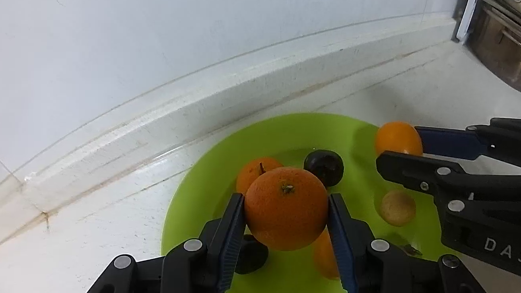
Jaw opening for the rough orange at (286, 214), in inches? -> My estimate is 1.4 inches.
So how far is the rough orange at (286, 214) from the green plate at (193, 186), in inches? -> It comes to 4.1 inches.
